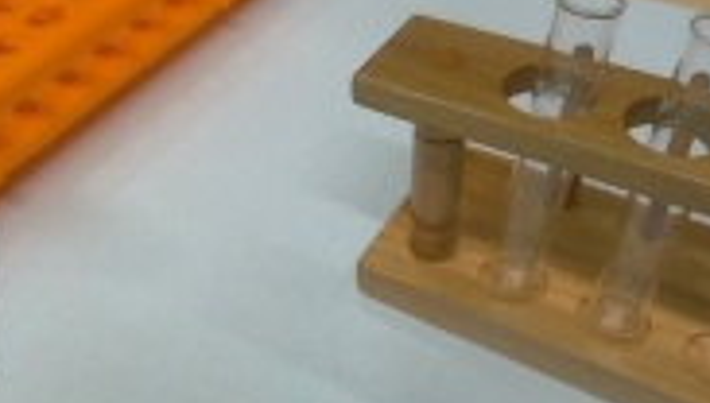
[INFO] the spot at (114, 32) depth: 348 millimetres
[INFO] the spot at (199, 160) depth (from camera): 321 millimetres
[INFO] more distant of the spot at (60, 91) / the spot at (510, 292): The spot at (60, 91)
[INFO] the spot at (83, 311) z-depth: 269 millimetres
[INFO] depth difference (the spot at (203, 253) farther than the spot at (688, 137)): 97 millimetres
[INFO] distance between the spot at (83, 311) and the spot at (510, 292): 135 millimetres
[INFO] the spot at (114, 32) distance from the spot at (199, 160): 75 millimetres
